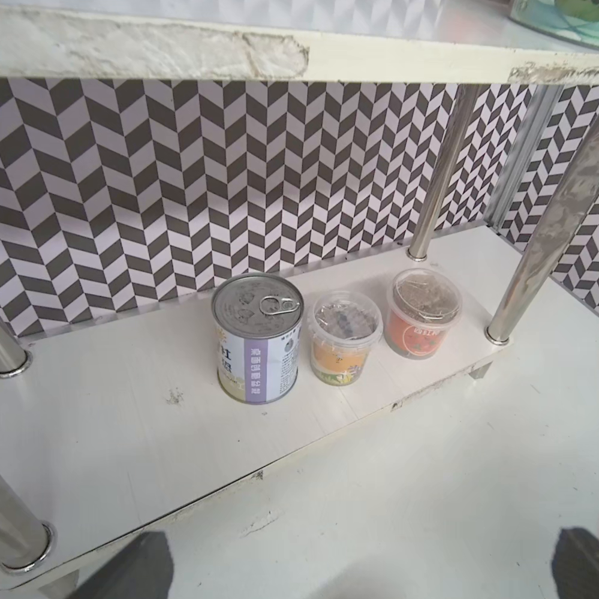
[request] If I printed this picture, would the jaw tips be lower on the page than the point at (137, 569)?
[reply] no
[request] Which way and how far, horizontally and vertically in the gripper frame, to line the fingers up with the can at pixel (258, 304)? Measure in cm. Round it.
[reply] left: 7 centimetres / down: 6 centimetres
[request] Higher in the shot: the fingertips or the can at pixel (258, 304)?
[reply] the can at pixel (258, 304)
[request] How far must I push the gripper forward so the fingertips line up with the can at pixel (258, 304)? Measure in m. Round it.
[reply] roughly 0.24 metres
